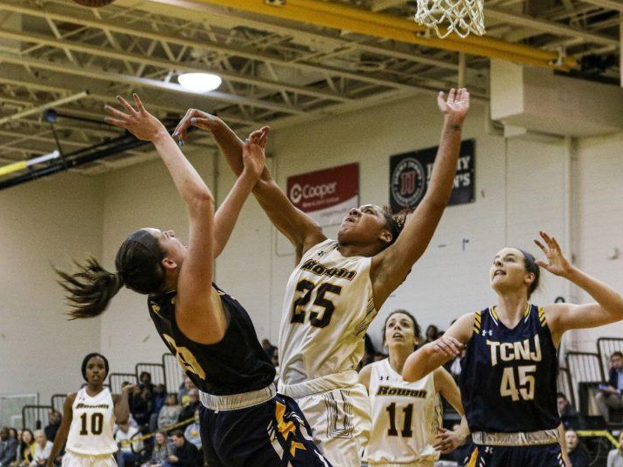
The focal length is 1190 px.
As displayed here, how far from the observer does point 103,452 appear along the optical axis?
9.64 metres

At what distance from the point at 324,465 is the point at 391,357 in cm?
306

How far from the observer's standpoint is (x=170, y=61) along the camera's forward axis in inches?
790

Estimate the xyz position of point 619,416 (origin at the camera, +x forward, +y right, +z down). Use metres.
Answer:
(17.52, 4.51, 2.67)

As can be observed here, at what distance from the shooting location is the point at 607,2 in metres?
15.8

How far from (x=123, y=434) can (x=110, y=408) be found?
38.6 feet

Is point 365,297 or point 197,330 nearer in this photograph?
point 197,330

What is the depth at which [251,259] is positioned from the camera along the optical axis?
997 inches

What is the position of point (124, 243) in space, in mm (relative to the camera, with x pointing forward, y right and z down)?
(4418, -693, 35)

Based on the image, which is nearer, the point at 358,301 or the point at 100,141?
the point at 358,301

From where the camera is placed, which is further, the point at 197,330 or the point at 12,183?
the point at 12,183

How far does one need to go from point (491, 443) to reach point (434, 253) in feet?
52.4

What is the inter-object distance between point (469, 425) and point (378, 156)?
56.2ft

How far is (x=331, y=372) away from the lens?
5206 millimetres

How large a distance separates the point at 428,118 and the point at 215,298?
58.9 ft

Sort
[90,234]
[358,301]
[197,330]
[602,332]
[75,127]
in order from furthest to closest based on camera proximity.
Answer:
[90,234] > [75,127] > [602,332] > [358,301] > [197,330]

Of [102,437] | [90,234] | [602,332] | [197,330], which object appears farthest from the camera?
[90,234]

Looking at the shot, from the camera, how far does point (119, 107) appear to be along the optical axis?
24002mm

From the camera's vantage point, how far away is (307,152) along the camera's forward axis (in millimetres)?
24385

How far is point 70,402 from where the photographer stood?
32.4 feet

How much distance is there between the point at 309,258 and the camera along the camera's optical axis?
213 inches

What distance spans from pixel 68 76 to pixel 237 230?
543 centimetres

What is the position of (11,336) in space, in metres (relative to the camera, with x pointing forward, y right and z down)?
(28.49, -7.21, 2.47)
